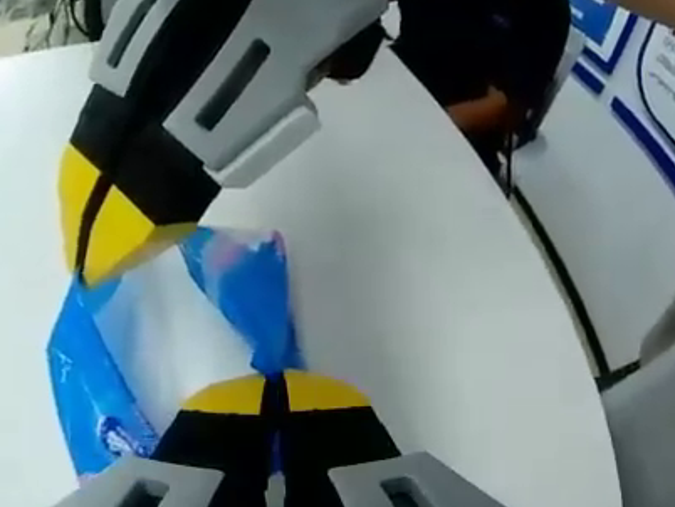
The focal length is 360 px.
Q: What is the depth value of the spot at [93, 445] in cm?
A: Roughly 8.7 cm.
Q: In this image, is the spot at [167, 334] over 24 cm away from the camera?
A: No.
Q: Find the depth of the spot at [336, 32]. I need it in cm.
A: Roughly 7.1 cm.
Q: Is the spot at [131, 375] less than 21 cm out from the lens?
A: Yes.
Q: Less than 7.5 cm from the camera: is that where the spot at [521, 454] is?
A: No.
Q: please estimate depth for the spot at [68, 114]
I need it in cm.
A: Roughly 22.0 cm.
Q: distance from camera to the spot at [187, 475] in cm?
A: Roughly 5.4 cm.
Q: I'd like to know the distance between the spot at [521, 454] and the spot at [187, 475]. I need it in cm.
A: Roughly 19.9 cm.
